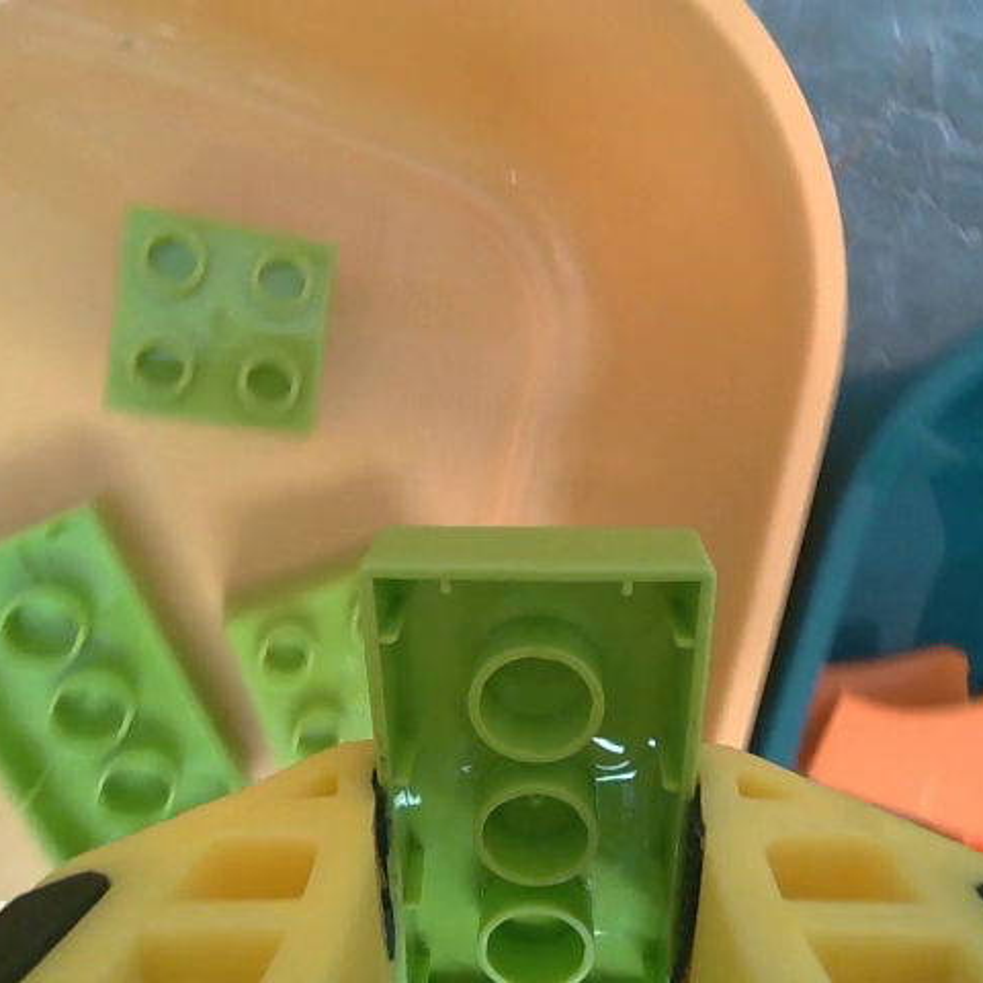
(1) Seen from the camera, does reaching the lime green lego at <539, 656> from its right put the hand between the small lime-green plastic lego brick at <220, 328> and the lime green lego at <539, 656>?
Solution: No
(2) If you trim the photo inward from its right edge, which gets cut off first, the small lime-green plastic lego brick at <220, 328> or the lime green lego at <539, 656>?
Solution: The lime green lego
